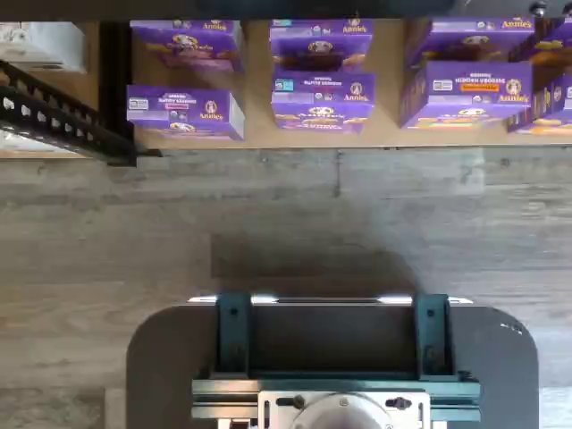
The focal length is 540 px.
Which is closer: pixel column 547, row 57, pixel column 112, row 295?

pixel column 547, row 57

camera to pixel column 208, row 85 distance pls
In cm, please. Round it. Digits only.

94

Tell me the distance from the viewpoint to pixel column 471, row 415. In cm, please. Round it. Digits only.

60

What is the Euclidean distance between pixel column 216, row 247 and pixel column 384, row 208 in cm? Round it. Digits only.

32

How far away from the viewer does pixel column 374, row 386 sit in cm? Round it. Digits only.

60

